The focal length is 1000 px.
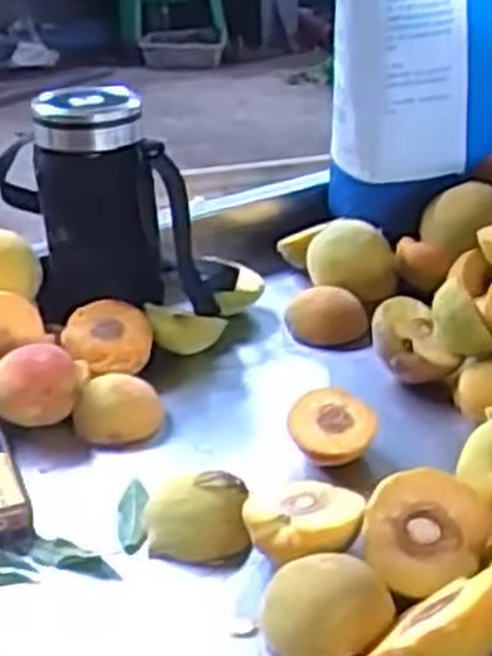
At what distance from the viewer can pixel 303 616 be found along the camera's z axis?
453mm

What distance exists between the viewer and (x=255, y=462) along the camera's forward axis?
735 millimetres

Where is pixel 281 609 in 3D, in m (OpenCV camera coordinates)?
(0.017, 0.129, 0.462)

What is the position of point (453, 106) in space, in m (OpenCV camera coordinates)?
(0.165, -0.176, 0.785)

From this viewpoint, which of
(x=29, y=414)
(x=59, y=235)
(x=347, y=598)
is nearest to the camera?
(x=347, y=598)

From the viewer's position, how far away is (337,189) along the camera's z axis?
84.4 cm

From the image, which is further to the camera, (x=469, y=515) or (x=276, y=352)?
(x=276, y=352)

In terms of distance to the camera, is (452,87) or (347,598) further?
(452,87)

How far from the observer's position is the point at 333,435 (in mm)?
589

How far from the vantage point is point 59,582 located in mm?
524

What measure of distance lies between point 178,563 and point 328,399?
148 millimetres

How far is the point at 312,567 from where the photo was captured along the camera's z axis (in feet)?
1.549

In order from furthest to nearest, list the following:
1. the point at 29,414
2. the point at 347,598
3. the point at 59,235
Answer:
the point at 59,235, the point at 29,414, the point at 347,598

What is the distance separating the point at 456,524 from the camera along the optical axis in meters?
0.490

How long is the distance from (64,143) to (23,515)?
0.260 metres

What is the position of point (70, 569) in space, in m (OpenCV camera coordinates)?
(-0.091, 0.125, 0.527)

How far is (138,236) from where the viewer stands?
71.2 cm

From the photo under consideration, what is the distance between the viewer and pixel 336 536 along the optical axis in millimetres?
495

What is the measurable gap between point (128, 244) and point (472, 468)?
12.50 inches

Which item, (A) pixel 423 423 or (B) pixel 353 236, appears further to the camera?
(B) pixel 353 236

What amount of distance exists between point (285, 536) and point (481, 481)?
0.103m

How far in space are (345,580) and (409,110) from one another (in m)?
0.442

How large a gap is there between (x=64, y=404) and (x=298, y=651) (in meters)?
0.253
